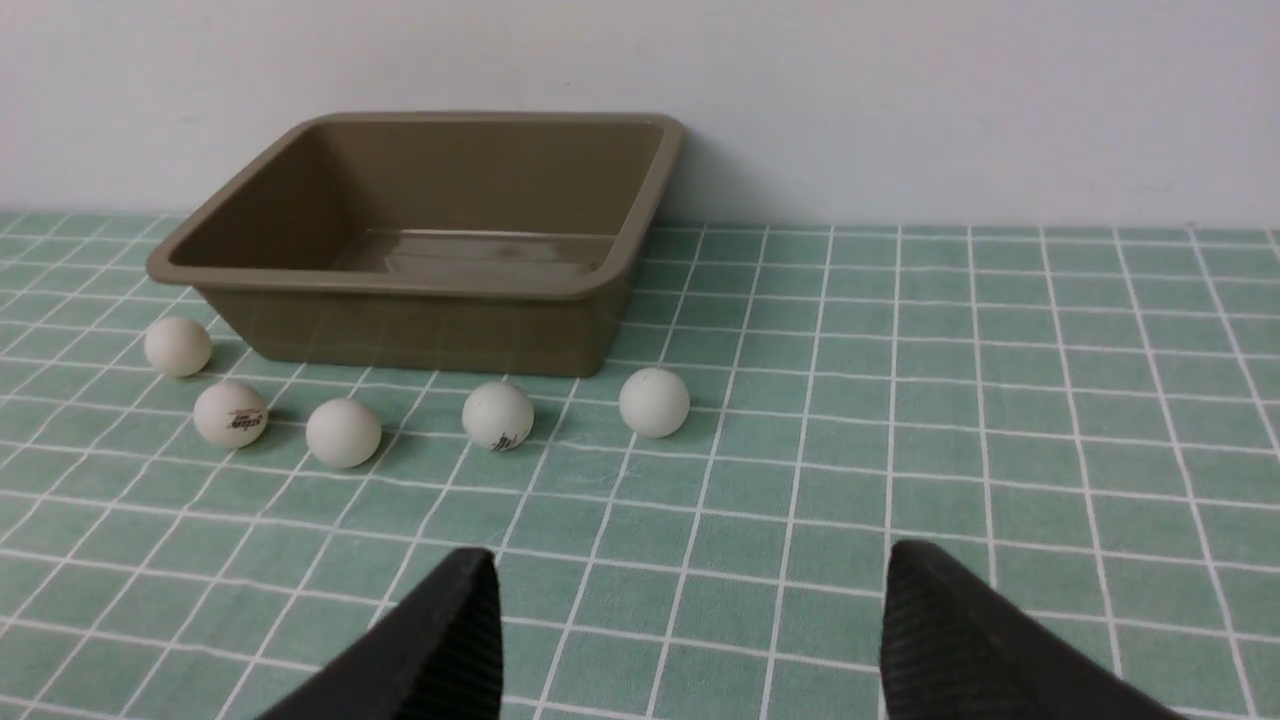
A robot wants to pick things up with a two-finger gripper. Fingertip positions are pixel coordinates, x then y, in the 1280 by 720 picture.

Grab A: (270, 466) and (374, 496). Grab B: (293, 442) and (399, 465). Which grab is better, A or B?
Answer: B

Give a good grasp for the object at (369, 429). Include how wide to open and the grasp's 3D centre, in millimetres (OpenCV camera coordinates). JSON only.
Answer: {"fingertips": [[292, 442], [413, 450]], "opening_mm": 78, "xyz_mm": [-180, 41, 532]}

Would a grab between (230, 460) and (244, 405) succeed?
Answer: No

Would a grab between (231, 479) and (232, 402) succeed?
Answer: No

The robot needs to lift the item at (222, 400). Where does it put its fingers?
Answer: [[180, 435], [290, 437]]

